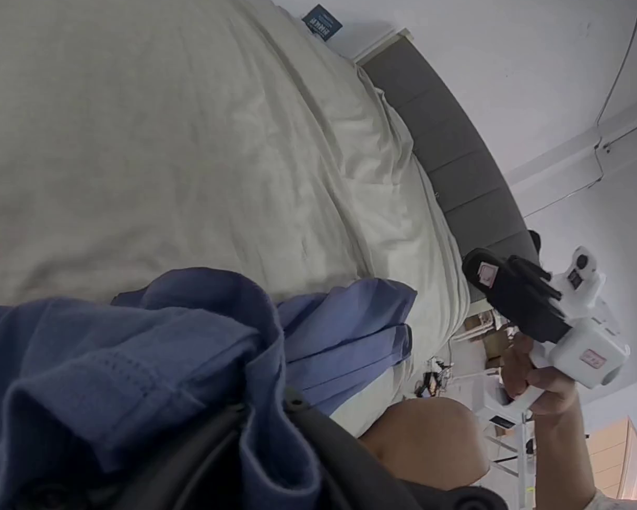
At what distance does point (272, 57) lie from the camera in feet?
1.605

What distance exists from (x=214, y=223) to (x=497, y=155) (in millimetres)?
3964

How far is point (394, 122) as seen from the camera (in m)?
1.020

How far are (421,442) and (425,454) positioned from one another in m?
0.018

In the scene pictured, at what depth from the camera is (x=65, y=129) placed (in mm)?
149

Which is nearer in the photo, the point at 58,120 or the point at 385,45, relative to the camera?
the point at 58,120

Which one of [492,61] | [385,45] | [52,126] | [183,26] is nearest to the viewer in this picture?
[52,126]

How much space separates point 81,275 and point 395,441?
1.278 ft

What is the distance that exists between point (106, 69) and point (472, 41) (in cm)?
188.7

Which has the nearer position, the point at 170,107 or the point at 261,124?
the point at 170,107

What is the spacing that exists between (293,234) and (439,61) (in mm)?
1754

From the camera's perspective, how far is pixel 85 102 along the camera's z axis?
167mm

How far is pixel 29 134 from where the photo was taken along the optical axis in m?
0.124

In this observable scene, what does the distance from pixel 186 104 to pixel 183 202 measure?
125mm

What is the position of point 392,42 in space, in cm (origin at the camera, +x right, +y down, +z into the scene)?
(37.7, -96.6, 112.5)

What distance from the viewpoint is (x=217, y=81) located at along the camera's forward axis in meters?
0.319

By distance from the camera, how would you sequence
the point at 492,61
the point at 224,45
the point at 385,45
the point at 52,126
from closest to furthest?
the point at 52,126
the point at 224,45
the point at 385,45
the point at 492,61

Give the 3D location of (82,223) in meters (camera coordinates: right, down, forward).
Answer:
(-0.149, -0.021, 0.147)

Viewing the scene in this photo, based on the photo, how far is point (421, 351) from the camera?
54.6 centimetres

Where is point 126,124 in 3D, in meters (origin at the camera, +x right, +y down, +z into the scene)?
(-0.155, -0.112, 0.195)

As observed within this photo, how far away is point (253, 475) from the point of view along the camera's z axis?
0.065 meters

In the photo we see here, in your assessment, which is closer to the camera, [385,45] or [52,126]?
[52,126]

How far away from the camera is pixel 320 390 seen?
25.2 cm
